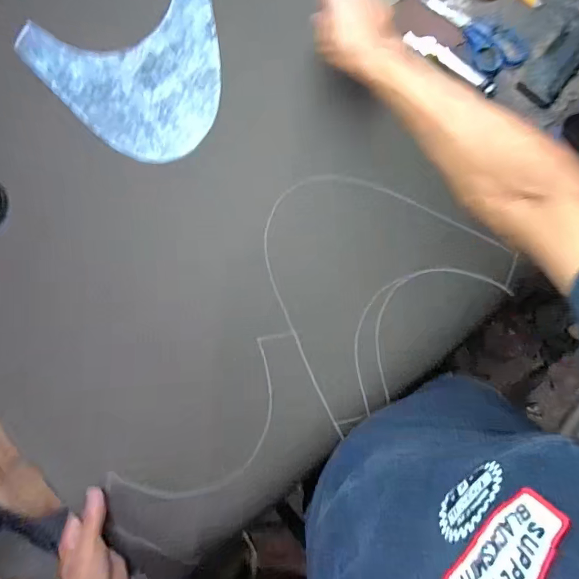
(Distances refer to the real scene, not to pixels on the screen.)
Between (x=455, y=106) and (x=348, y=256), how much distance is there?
0.893 ft

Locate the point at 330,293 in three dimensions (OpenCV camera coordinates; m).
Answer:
(0.063, 0.004, 0.575)

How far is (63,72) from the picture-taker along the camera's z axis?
0.535 meters

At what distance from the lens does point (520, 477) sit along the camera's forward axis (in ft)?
0.735

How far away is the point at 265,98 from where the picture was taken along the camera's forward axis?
520 millimetres

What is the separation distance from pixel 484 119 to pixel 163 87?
43.8 cm

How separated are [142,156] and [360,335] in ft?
1.284

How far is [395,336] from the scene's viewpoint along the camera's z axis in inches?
19.28

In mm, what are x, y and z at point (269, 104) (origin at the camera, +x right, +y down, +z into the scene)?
(-29, -263, 521)

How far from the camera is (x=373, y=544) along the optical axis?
1.002 ft

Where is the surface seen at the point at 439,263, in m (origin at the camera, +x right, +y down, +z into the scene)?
(0.218, -0.039, 0.546)

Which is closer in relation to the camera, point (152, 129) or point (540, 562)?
point (540, 562)

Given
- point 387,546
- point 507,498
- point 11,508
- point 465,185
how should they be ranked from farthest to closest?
point 11,508, point 465,185, point 387,546, point 507,498

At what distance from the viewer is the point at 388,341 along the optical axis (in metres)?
0.486

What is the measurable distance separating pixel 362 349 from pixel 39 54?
24.55 inches

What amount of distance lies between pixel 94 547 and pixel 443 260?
1.798 feet

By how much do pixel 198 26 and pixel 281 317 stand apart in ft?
1.439

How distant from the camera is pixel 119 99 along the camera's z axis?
534 mm

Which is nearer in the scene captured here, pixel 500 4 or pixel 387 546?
pixel 387 546

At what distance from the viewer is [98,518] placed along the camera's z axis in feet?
1.394

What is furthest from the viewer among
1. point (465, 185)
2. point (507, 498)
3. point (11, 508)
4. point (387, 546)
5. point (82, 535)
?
point (11, 508)

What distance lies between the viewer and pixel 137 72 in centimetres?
53.5
